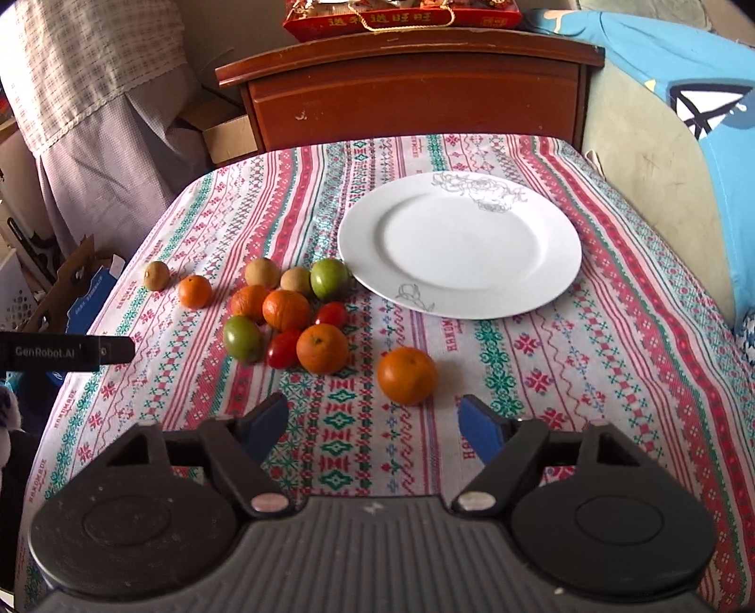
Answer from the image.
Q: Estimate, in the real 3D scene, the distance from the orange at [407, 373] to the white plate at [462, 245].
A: Roughly 14.4cm.
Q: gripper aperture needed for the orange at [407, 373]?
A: Roughly 3.2cm.
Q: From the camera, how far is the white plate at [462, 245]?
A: Roughly 28.3cm.
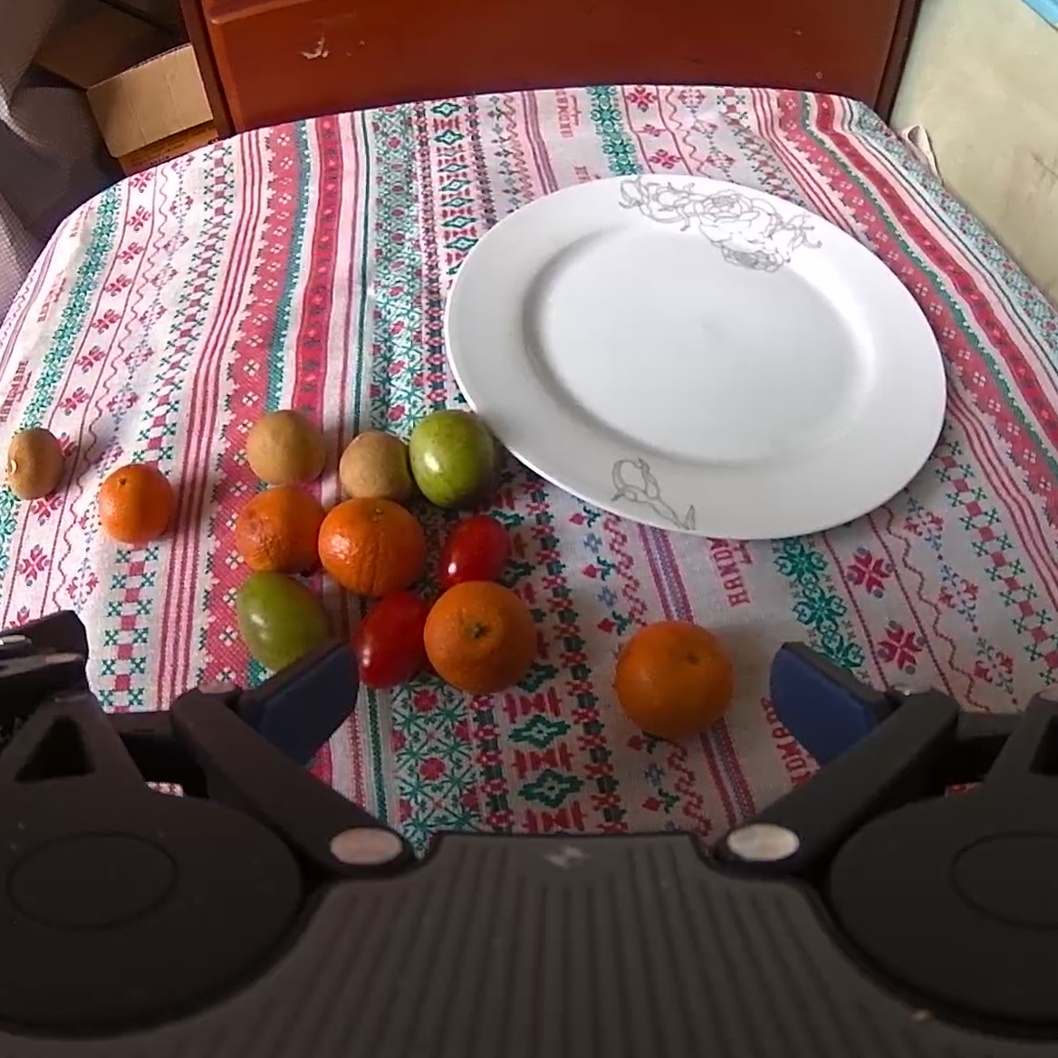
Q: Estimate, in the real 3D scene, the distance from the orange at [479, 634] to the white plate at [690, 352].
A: Roughly 14.7cm.
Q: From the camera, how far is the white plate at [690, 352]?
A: Roughly 26.4cm.
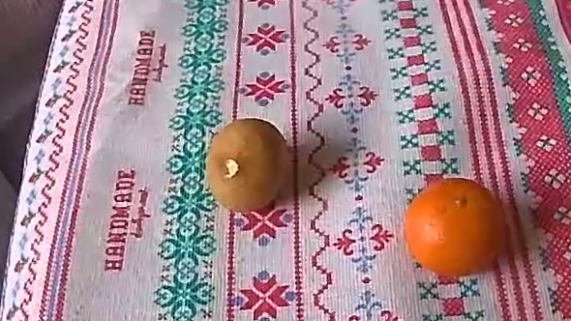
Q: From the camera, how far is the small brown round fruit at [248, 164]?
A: Roughly 22.7cm.
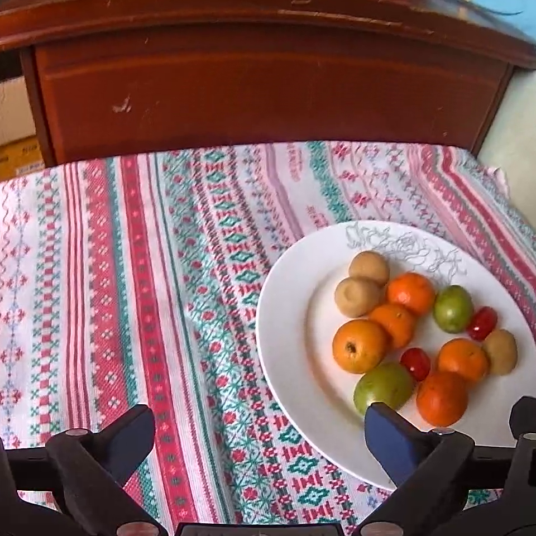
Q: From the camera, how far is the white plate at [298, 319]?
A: Roughly 25.9cm.
